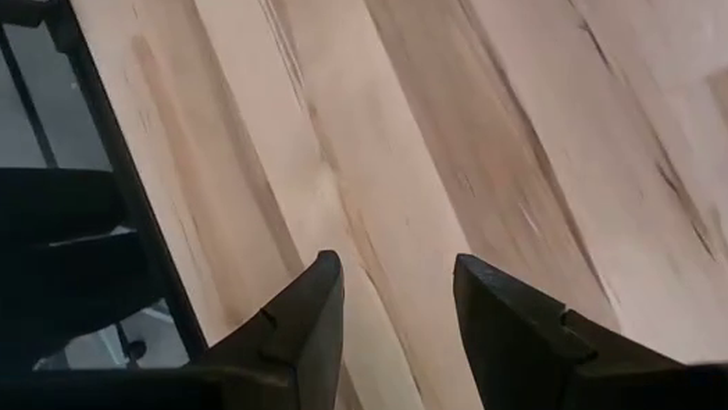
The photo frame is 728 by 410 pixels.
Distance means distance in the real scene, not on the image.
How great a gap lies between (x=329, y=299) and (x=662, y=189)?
14.0 centimetres

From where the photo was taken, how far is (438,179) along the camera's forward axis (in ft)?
0.649

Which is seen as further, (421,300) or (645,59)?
(421,300)

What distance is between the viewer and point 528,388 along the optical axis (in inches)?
2.76

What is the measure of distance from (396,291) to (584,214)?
3.55 inches

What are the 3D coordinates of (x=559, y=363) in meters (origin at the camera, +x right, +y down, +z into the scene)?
(0.026, 0.021, 0.061)

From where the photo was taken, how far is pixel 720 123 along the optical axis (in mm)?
150

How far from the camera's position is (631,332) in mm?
174

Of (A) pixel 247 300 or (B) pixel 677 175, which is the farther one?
(A) pixel 247 300

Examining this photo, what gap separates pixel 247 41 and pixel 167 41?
6.0 cm

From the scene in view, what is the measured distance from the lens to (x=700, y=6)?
14.6cm

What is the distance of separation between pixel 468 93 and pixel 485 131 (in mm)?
17

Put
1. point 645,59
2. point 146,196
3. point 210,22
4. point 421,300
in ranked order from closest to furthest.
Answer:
point 645,59 < point 421,300 < point 210,22 < point 146,196

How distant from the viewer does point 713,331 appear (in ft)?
0.529

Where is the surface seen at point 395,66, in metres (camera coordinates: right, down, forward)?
(0.014, -0.062, 0.197)

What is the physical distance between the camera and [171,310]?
29.2cm

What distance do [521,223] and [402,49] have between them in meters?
0.090

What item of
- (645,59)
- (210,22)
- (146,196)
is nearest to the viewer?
(645,59)

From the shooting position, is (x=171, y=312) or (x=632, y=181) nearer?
(x=632, y=181)

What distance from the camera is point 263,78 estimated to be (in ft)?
0.754

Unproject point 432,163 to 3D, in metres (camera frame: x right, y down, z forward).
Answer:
(0.030, -0.018, 0.198)

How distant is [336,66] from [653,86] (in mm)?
129

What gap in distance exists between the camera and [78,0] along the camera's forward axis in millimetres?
282
